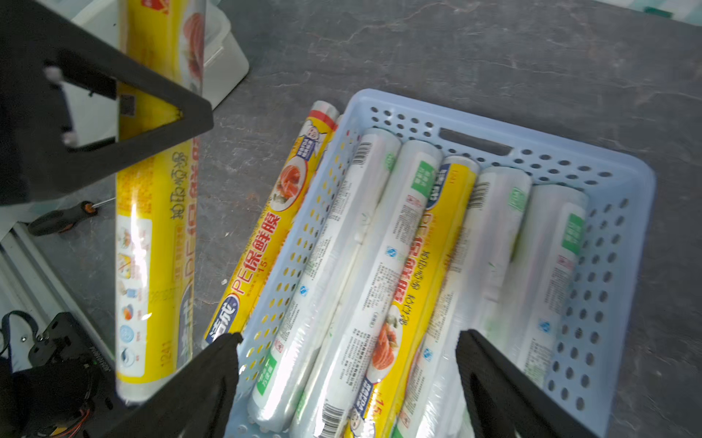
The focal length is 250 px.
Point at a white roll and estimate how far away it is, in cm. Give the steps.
Position in the image: (354, 330)
Edges: (345, 285), (389, 302)
Size in pixels = sqrt((389 - 345)**2 + (302 - 285)**2) = 47 px
Real size ~ 4.6 cm
Distance from the camera = focal length * real size / size in pixels = 250 * 4.6 / 47 = 24.5 cm
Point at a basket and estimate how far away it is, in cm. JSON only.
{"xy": [618, 181], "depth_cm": 20.2}
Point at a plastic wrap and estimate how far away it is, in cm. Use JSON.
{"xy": [469, 297], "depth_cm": 22.2}
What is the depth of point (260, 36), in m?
0.425
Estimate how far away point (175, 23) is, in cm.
12.6
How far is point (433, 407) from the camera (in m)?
0.209
